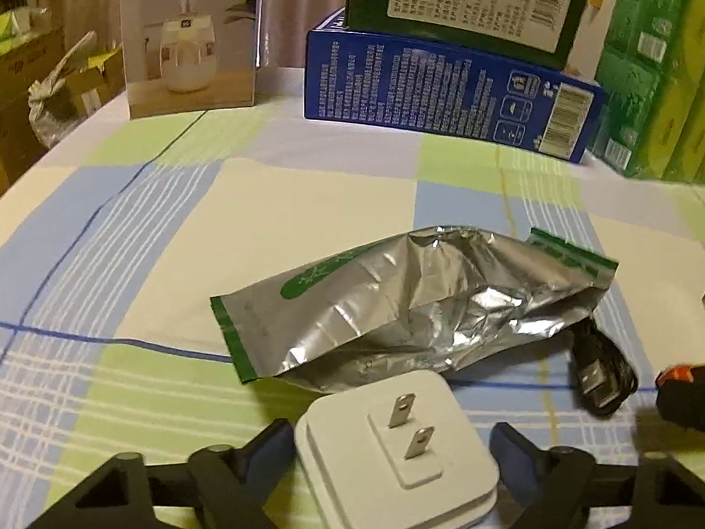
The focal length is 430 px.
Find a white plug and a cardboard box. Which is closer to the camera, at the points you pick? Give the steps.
White plug: at (398, 465), depth ≈ 13.1 cm
Cardboard box: at (360, 78), depth ≈ 32.8 cm
Comparison: 13.1 < 32.8
Closer to the camera: white plug
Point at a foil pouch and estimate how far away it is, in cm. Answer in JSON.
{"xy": [439, 298], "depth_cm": 18.2}
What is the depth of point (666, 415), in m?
0.150
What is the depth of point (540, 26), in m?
0.284
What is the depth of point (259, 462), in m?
0.115
